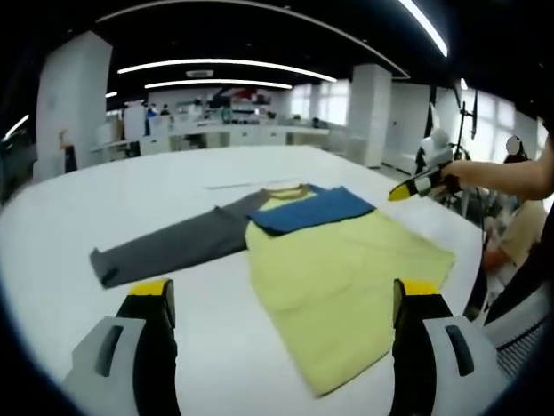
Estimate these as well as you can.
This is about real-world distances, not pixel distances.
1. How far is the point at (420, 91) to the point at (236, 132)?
Approximately 4568mm
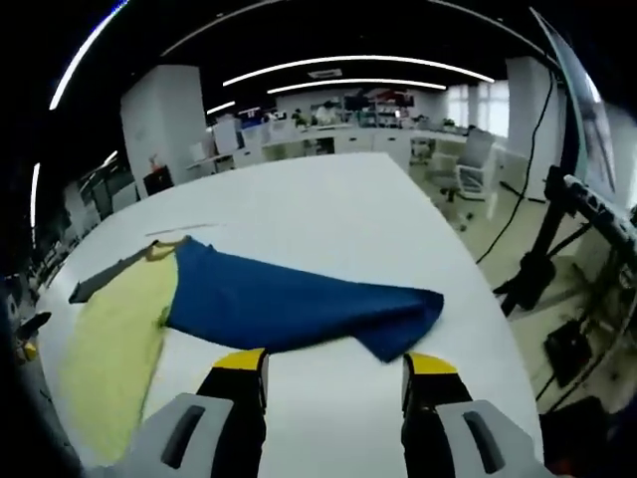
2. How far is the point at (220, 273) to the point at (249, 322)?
Approximately 105mm
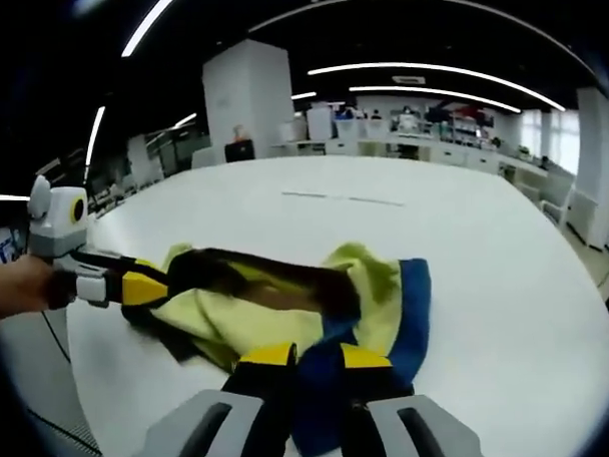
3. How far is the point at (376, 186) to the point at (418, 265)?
Approximately 385mm
